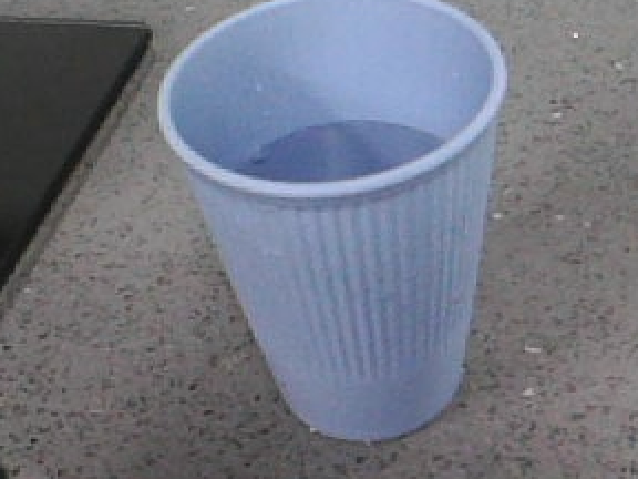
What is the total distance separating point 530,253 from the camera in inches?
14.13

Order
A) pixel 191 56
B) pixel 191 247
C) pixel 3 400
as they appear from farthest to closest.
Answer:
pixel 191 247 → pixel 3 400 → pixel 191 56

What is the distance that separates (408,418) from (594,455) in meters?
0.052

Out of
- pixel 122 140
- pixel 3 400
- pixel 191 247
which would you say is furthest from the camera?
pixel 122 140

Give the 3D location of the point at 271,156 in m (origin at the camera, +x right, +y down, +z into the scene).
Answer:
(-0.013, -0.023, 0.299)

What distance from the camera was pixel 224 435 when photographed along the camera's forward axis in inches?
12.58

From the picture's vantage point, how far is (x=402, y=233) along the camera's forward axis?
241 millimetres

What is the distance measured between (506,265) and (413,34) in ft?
0.340

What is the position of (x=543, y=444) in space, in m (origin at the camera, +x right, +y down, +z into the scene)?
(0.063, 0.058, 0.303)

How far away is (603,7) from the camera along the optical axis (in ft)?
1.505

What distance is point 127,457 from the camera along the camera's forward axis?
1.047 feet

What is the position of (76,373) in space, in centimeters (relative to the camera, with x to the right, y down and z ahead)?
(-7.7, 4.2, 34.6)

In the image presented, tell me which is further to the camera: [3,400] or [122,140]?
[122,140]

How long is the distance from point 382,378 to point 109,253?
0.462ft

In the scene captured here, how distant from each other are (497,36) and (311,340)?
227 millimetres

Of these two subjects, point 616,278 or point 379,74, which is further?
point 616,278

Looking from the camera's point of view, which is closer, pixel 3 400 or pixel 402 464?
pixel 402 464

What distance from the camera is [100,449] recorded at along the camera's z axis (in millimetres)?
322

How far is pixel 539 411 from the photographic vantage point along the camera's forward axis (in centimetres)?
31.1

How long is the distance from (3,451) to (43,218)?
104 mm

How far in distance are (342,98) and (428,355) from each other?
0.075 m

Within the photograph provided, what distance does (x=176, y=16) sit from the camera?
49.5 cm

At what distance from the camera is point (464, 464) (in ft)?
0.989
